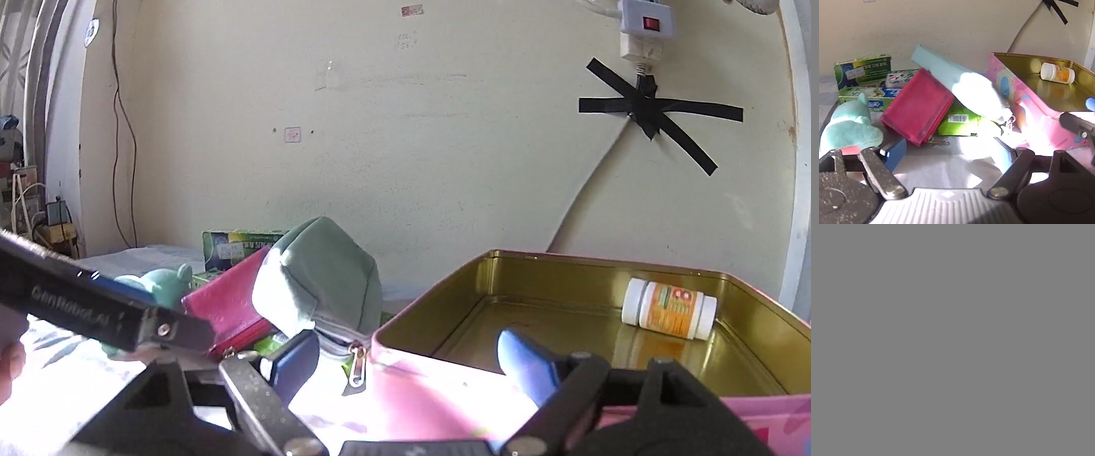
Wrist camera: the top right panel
Determine whether the mint plush toy at column 852, row 126 or the pink tin box at column 1034, row 112 is closer to the camera. Answer: mint plush toy
How far away does the green packet at column 961, row 121 sit from the point where this was shot (inches)? Number only. Answer: 10.6
How far would I have to move to get from the light blue pouch at column 958, row 81 to the magenta wallet at column 918, row 107 in a straight line (inches)? Number only. Answer: 2.6
Could you figure out which of pixel column 1004, row 13 and the magenta wallet at column 918, row 107 is farther away? Answer: pixel column 1004, row 13
How far off is the light blue pouch at column 958, row 81 from whoever took this picture (inches)? Number only. Answer: 8.2
Which sits in front relative to the camera, pixel column 912, row 179 or pixel column 961, row 161? Answer: pixel column 912, row 179
What distance is pixel column 957, row 27 from the camera at (inches)? Number only. Answer: 16.5
How far is pixel column 878, row 47 from me, looking through this camera (inches)? Number only. Answer: 15.8
